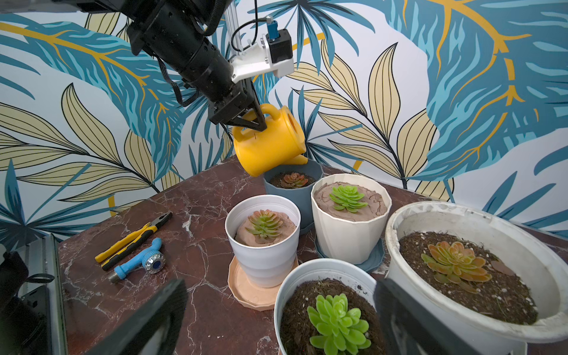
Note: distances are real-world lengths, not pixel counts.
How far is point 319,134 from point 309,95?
12.9 cm

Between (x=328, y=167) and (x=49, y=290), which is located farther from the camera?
(x=328, y=167)

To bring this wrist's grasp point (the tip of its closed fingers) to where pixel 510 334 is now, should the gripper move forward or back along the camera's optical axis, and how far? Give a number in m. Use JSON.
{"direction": "forward", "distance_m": 0.073}

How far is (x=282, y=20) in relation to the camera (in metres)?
0.64

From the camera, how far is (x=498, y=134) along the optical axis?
1.384 ft

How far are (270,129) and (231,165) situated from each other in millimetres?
459

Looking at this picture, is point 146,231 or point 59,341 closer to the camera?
point 59,341

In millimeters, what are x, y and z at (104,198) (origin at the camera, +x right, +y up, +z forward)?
(-547, -69, 623)

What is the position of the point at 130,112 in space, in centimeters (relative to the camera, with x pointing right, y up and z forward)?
(-45.6, 17.7, 61.3)

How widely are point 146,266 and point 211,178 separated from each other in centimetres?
35.5

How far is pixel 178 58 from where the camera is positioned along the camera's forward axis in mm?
237

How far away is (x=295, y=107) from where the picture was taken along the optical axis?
29.20 inches

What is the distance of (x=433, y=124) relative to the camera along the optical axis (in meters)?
0.49

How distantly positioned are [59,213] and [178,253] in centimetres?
40.3

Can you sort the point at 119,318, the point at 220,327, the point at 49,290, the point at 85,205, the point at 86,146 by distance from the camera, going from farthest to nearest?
the point at 85,205 → the point at 86,146 → the point at 49,290 → the point at 119,318 → the point at 220,327

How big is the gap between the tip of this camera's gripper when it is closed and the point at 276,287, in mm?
300

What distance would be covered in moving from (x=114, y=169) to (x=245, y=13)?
0.67m

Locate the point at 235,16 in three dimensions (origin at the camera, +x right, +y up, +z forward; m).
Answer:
(-0.166, 0.557, 0.751)

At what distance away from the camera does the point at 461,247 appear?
0.27 meters

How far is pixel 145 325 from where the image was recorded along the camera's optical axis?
68 millimetres

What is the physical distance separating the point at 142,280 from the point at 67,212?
0.38 meters

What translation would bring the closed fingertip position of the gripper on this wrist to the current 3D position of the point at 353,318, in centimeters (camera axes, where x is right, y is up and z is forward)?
(7.8, -9.0, 11.4)

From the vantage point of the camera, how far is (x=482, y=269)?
0.24 metres

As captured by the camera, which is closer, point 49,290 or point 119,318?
point 119,318

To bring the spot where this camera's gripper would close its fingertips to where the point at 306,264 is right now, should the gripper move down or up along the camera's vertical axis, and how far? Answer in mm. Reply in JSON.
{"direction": "down", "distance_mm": 60}

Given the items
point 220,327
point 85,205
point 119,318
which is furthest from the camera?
point 85,205

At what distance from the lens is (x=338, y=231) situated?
0.32 meters
